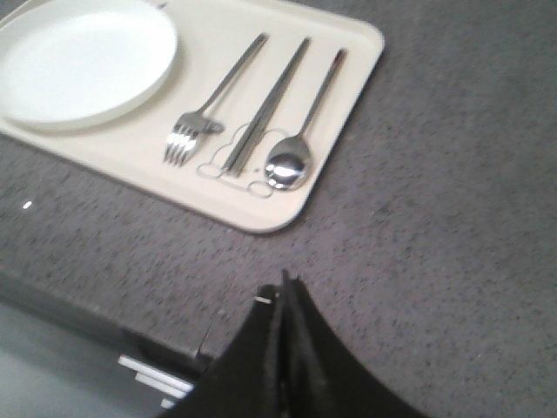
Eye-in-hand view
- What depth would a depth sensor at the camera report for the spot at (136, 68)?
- 41.9 centimeters
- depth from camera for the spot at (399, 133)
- 37.9 centimeters
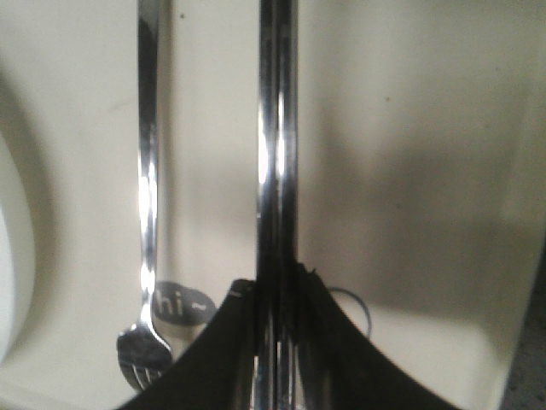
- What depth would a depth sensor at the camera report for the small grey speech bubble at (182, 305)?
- 16.7 centimeters
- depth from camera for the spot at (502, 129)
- 12.0 centimeters
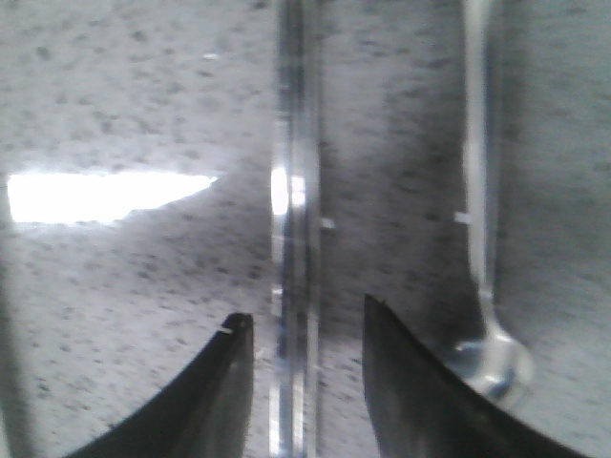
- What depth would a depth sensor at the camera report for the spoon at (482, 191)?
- 13.6 centimeters
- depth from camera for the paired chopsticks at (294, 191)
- 13.3 centimeters
